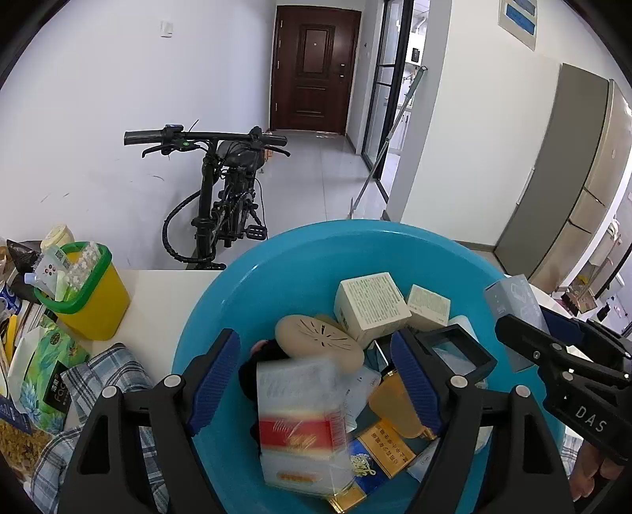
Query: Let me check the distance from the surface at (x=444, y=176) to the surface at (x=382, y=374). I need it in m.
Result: The distance from the surface at (x=444, y=176) to the surface at (x=382, y=374) is 1.41 meters.
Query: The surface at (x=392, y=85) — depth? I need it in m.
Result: The surface at (x=392, y=85) is at a depth of 1.64 meters.
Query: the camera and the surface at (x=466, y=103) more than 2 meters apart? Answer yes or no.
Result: No
